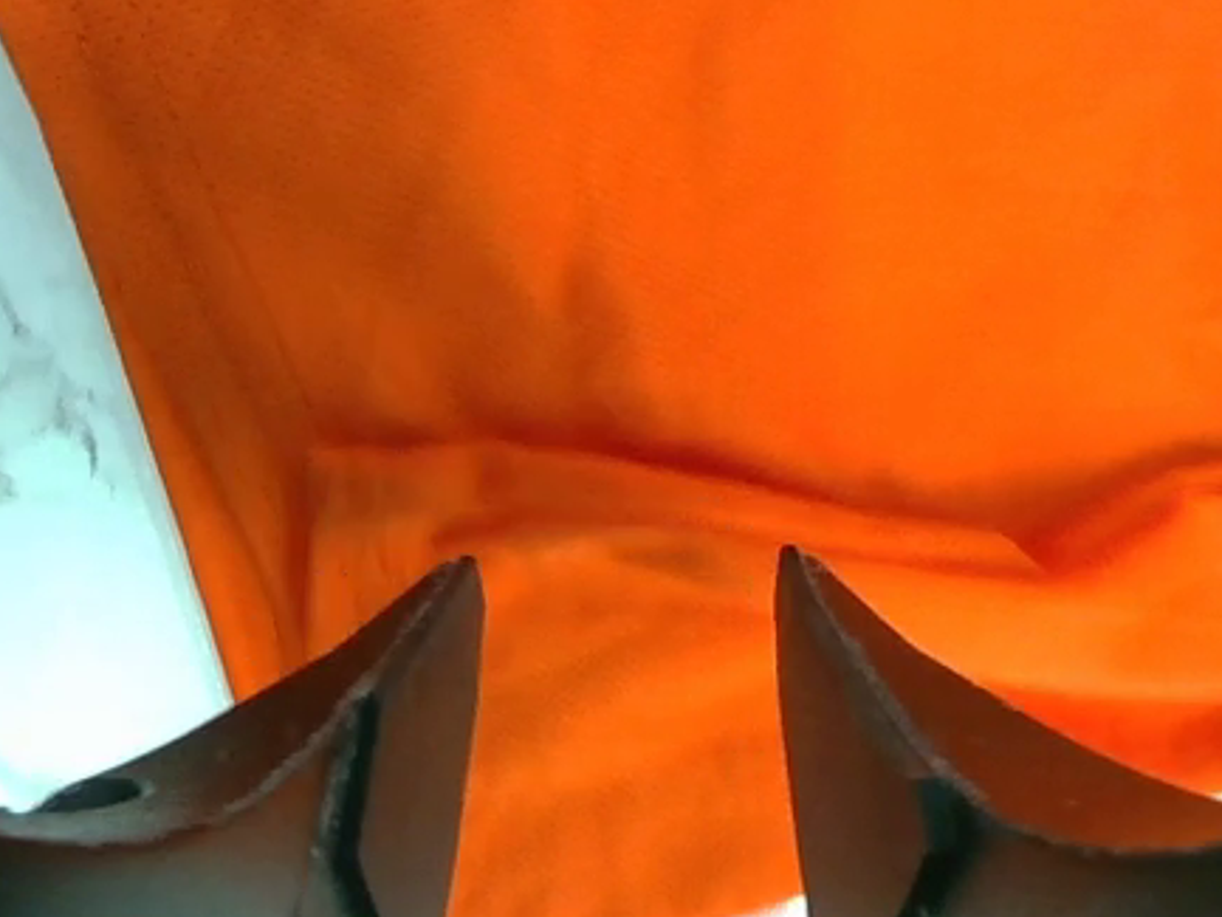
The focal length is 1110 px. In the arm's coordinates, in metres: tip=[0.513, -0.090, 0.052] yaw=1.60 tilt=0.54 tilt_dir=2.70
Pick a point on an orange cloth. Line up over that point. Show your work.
Orange cloth: pixel (966, 184)
Going straight down, the gripper lands at: (576, 492)
Offset right in the image ≈ 0.064 m
Offset up in the image ≈ 0.044 m
Image right, in the arm's axes = (cos(yaw), sin(yaw)) = (cos(1.60), sin(1.60)) = (-0.029, 1.000)
Image up, in the arm's axes = (-sin(yaw), cos(yaw)) = (-1.000, -0.029)
Move = offset right * image right + offset up * image up = 0.064 * (-0.029, 1.000) + 0.044 * (-1.000, -0.029) = (-0.046, 0.063) m
New position = tip + move = (0.513, -0.090) + (-0.046, 0.063) = (0.467, -0.027) m
Length of the move = sqrt((-0.046)^2 + 0.063^2) = 0.078 m
Lined up to begin with (within 0.02 m)? 0.078 >= 0.02, so no
